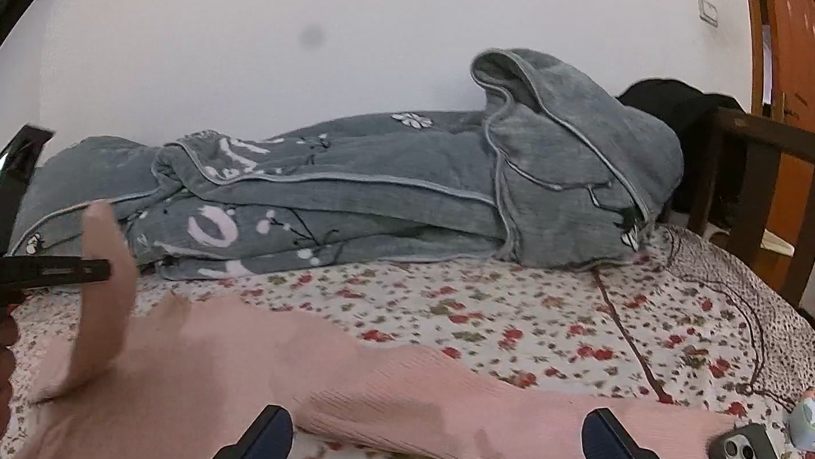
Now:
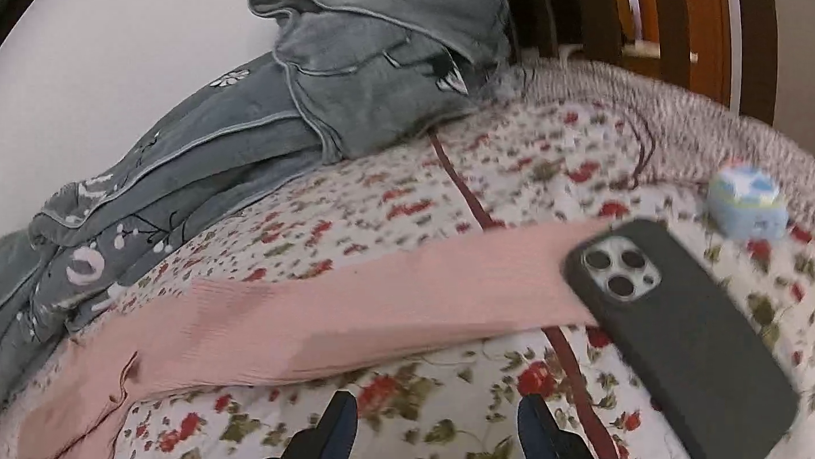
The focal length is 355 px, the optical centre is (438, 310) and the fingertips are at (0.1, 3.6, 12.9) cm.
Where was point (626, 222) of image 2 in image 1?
[745, 423]
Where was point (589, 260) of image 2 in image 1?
[727, 447]
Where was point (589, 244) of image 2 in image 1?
[726, 435]
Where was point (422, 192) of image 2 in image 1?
[602, 339]
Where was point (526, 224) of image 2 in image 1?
[683, 403]
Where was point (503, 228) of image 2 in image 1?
[672, 403]
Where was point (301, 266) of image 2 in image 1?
[503, 367]
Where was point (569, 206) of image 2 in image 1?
[710, 397]
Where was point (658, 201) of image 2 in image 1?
[763, 409]
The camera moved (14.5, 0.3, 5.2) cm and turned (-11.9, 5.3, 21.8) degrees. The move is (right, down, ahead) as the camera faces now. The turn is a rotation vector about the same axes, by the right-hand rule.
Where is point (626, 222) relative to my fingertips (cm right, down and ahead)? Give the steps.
Match in image 1: (745, 423)
Lens distortion: too large to triangulate
Estimated depth ~ 18.8 cm
Right of the camera ~ 11.4 cm
Down from the camera ~ -5.3 cm
From the fingertips = (right, down, depth) - fingertips = (11.4, -5.3, 18.8) - (0.1, 3.6, 12.9) = (11.3, -8.9, 5.9) cm
Would closing now pinch that exact spot? no
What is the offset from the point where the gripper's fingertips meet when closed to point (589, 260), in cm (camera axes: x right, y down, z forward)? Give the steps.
Match in image 1: (727, 447)
Lens distortion: too large to triangulate
Estimated depth ~ 17.4 cm
Right of the camera ~ 8.0 cm
Down from the camera ~ -2.6 cm
From the fingertips = (right, down, depth) - fingertips = (8.0, -2.6, 17.4) - (0.1, 3.6, 12.9) = (7.9, -6.2, 4.5) cm
Would closing now pinch that exact spot? no
